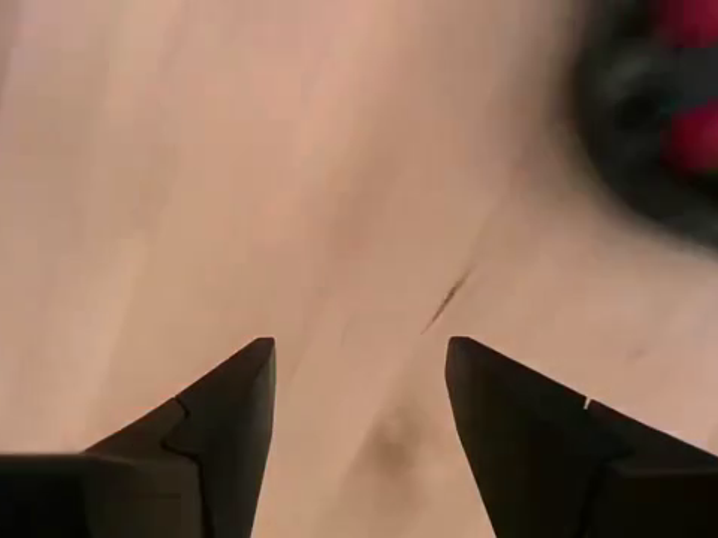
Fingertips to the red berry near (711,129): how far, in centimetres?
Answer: 20
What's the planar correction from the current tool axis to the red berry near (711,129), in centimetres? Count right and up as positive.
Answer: 16, 4
